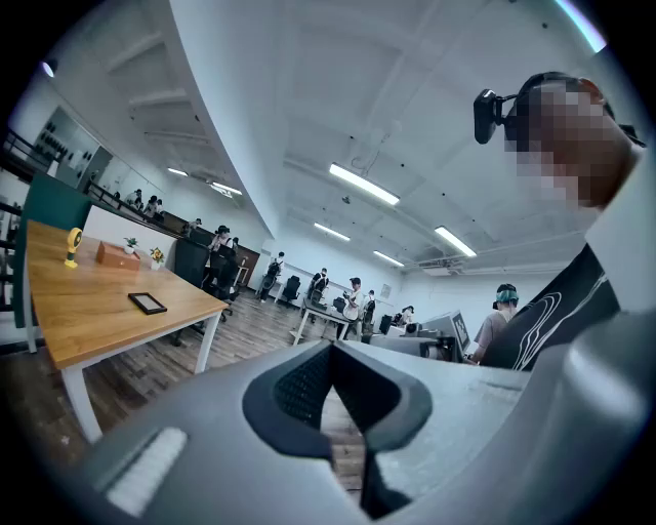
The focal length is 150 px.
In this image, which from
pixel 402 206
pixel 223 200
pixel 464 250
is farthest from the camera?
pixel 223 200

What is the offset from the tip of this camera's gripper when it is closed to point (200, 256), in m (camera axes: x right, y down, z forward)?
(-1.615, -0.135, 1.499)

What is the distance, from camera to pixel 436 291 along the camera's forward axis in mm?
4376

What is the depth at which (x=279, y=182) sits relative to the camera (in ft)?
11.817

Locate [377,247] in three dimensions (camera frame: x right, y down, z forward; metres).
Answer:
(1.721, -0.566, 5.410)

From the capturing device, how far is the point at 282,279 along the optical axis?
538.2 centimetres

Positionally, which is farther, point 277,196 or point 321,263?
point 321,263

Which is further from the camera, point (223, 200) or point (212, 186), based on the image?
point (223, 200)

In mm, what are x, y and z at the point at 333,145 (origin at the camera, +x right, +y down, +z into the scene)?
(76, -2253, 2539)

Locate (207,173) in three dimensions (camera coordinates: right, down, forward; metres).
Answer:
(-4.154, -3.059, 4.054)

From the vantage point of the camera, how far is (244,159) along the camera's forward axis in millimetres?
1893

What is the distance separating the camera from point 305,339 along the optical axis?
3.005 metres

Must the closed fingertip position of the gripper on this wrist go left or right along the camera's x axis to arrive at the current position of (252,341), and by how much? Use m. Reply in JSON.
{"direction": "left", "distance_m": 1.134}

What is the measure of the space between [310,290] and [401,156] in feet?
14.404

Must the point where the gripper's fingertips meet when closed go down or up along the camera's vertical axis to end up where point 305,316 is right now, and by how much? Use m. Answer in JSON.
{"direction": "down", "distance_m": 0.810}

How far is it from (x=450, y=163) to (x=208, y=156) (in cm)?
585.8

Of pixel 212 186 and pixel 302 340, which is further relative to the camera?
pixel 212 186

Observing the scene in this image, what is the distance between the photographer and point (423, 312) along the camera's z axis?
440.8 cm

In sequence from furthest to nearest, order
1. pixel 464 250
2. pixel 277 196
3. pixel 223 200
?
pixel 223 200, pixel 277 196, pixel 464 250

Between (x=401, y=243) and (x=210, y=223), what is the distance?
21.709 ft

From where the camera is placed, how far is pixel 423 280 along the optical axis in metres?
5.020

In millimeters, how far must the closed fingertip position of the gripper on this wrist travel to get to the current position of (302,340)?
3208

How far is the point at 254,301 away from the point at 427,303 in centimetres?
533.2

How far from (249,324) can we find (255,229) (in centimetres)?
354.2

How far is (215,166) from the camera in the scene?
3.719m

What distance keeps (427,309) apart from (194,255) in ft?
18.705

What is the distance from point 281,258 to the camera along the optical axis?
5064 millimetres
